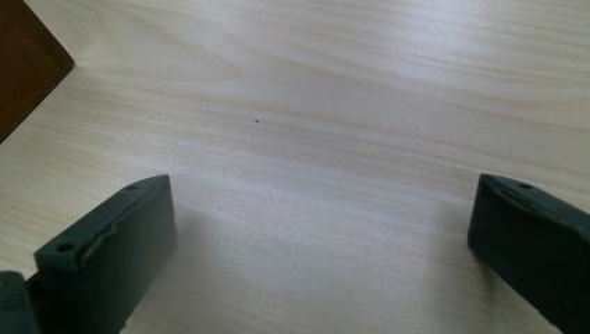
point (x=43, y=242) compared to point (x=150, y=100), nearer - point (x=43, y=242)
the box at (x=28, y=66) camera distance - 112 mm
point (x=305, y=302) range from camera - 88 mm
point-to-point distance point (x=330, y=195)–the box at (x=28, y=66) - 122 mm
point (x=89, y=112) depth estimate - 119 mm
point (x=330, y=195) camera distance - 103 mm
